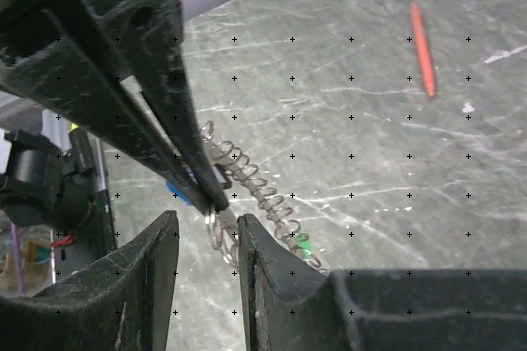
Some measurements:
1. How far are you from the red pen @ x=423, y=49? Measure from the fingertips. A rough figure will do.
427 mm
